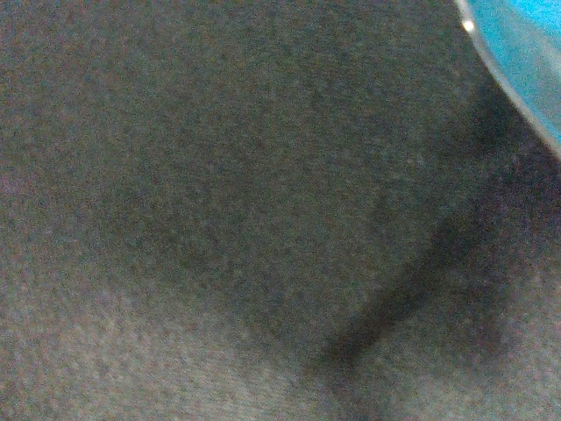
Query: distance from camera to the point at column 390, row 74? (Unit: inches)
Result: approximately 3 in
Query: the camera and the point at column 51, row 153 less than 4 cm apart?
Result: no
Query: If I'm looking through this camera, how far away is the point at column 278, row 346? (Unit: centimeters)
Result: approximately 8 cm
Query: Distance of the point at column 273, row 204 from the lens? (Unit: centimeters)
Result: approximately 8 cm
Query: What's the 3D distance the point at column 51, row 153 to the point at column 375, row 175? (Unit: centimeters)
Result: approximately 5 cm
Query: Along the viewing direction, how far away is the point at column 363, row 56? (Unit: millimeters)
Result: approximately 81 mm
